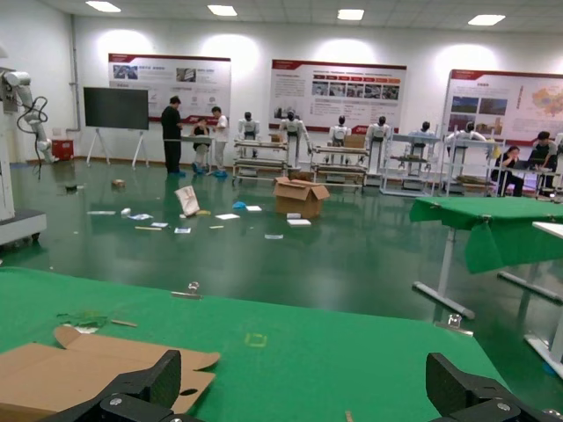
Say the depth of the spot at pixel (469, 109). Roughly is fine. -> 610 cm
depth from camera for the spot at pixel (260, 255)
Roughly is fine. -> 320 cm
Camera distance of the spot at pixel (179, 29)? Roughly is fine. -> 636 cm
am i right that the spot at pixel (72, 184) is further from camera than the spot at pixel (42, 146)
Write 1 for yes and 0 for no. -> 1
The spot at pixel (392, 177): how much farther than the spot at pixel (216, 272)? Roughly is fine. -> 351 cm
